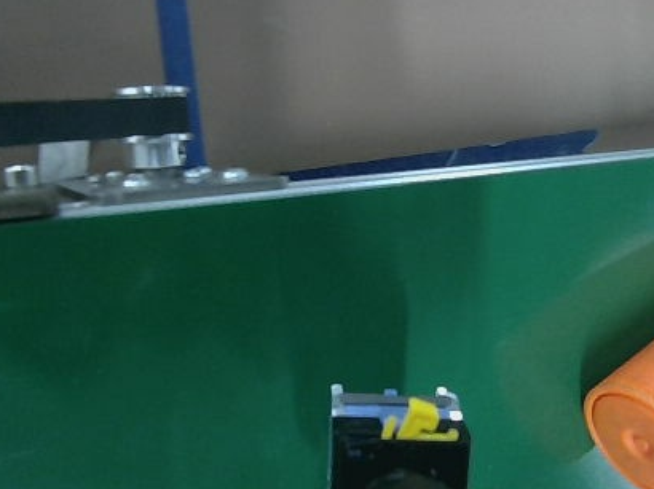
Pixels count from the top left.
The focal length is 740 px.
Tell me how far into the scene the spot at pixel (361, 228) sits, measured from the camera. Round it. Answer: Approximately 20 centimeters.
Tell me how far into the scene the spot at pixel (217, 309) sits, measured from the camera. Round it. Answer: Approximately 18 centimeters.
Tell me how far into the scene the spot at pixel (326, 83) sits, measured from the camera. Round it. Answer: Approximately 27 centimeters.
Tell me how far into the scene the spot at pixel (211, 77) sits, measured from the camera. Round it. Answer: Approximately 25 centimeters.
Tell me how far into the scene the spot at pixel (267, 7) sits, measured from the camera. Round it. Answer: Approximately 25 centimeters.
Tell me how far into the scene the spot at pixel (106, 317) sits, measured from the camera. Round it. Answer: Approximately 17 centimeters.
